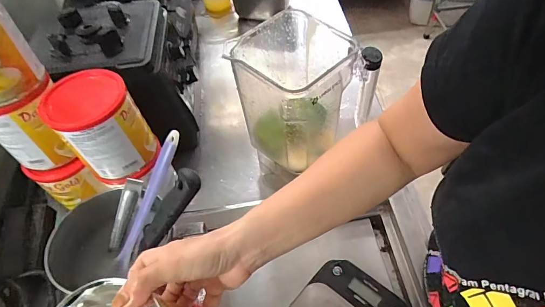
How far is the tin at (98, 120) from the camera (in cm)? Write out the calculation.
Edges: (59, 79), (149, 171)
Actual size ~ 17.3 cm
Size in pixels = sqrt((149 - 59)**2 + (171 - 79)**2) = 129 px
Focal length ~ 360 px
Distance from the camera = focal length * actual size / size in pixels = 360 * 17.3 / 129 = 48.3 cm
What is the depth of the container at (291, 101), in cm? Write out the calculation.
Edges: (292, 8), (292, 172)
Actual size ~ 24.5 cm
Size in pixels = 172 - 8 = 164 px
Distance from the camera = focal length * actual size / size in pixels = 360 * 24.5 / 164 = 53.8 cm
